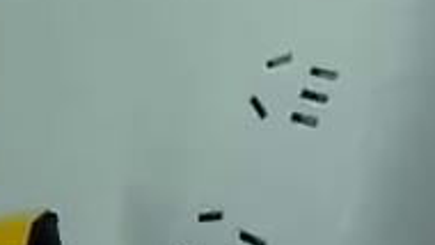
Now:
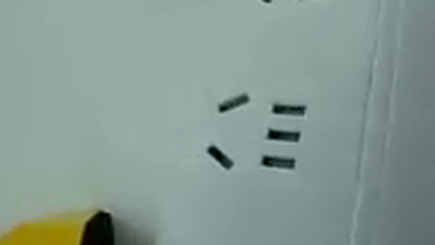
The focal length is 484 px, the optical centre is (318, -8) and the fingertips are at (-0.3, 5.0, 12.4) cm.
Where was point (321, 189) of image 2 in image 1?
[333, 151]
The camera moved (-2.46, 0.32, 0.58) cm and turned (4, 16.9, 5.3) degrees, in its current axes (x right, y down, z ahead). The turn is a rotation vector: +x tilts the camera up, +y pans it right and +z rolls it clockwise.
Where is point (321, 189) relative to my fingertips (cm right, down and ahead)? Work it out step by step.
Match in image 1: (333, 151)
Lens distortion: significant, but it mostly cancels in the depth
Corrected for the turn = (333, 151) rotated by (-4, -16.9, -5.3) degrees = (203, 200)
Parallax in x = 203 - 321 = -118 px
Pixels from centre = 203 - 318 = -115 px
Depth = (focal length × move right - pixels from centre × move ahead) / parallax = (484 × (-2.46) - (-115) × 0.58) / (-118) = (-1190.64 - (-66.7)) / (-118) = -1123.94 / (-118) = 9.5 cm
Right of the camera ≈ 0.0 cm
Down from the camera ≈ 4.1 cm
Offset = (right, down, depth) - fingertips = (0.0, 4.1, 9.5) - (-0.3, 5.0, 12.4) = (0.3, -0.9, -2.9) cm
Between the fingers? maybe
